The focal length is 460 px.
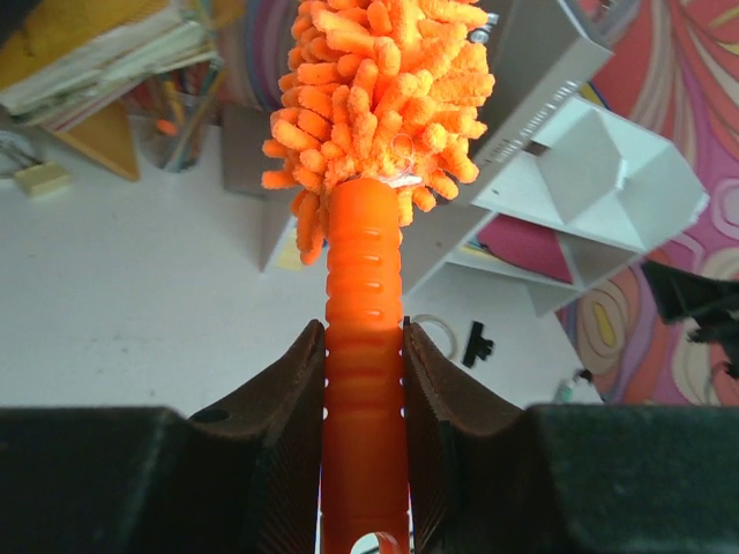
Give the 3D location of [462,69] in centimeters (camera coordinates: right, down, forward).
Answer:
(3.2, -7.0, 15.4)

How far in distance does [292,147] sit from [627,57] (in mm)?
960

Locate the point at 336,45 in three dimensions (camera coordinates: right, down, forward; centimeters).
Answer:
(-1.1, -7.8, 15.3)

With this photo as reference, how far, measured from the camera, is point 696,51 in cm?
76.8

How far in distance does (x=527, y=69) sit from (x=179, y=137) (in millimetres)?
486

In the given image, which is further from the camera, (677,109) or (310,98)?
(677,109)

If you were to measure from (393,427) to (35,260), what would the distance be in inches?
23.08

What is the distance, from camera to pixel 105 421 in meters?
0.034

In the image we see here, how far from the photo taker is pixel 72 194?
60.3 centimetres

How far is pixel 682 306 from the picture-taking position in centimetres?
47.4

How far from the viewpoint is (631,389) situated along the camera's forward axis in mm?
897

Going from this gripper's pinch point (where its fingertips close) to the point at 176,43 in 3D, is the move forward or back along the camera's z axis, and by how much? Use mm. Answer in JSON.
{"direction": "forward", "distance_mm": 305}

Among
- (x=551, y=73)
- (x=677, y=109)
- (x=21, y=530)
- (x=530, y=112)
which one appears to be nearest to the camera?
(x=21, y=530)

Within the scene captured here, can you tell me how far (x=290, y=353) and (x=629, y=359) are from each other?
960 millimetres

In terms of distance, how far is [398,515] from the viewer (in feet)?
0.372

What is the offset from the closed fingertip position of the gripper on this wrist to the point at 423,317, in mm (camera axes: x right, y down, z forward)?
(92, 53, 622)

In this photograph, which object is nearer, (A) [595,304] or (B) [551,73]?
(B) [551,73]

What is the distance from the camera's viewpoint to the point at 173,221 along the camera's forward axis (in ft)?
2.142

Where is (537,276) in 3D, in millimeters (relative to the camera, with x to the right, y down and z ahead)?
(285, 0, 770)

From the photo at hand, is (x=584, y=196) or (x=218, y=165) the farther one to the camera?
(x=218, y=165)

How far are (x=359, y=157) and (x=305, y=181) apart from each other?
0.074 ft

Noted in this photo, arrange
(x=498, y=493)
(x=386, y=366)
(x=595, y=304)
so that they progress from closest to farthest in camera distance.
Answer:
(x=498, y=493), (x=386, y=366), (x=595, y=304)

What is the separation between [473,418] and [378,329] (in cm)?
6.2

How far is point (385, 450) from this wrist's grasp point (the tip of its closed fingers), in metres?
0.042

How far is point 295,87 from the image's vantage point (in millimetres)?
161

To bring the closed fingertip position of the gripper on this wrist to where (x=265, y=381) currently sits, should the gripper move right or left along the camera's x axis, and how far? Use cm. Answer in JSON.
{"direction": "left", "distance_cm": 2.0}

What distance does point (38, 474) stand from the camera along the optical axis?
32 mm
